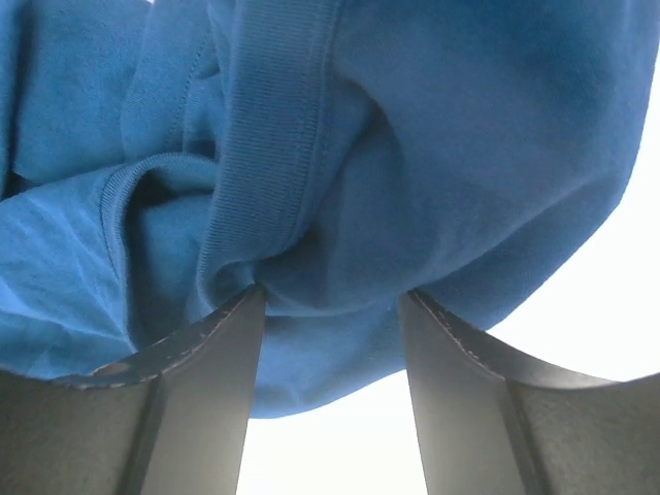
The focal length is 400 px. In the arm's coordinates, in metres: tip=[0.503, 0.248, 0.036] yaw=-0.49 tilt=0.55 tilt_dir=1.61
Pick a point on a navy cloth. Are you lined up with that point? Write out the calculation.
Navy cloth: pixel (347, 155)
Going straight down, the gripper lands at: (327, 300)
Error right in the image: about 0.013 m
Error up in the image: about 0.058 m
Image right, in the arm's axes = (cos(yaw), sin(yaw)) = (cos(-0.49), sin(-0.49)) = (0.882, -0.471)
Image up, in the arm's axes = (-sin(yaw), cos(yaw)) = (0.471, 0.882)
Move = error right * image right + error up * image up = 0.013 * (0.882, -0.471) + 0.058 * (0.471, 0.882) = (0.039, 0.045) m
Goal = tip + move = (0.503, 0.248) + (0.039, 0.045) = (0.542, 0.293) m
Length of the move = sqrt(0.039^2 + 0.045^2) = 0.060 m
Lined up (within 0.02 m)? 0.060 >= 0.02, so no
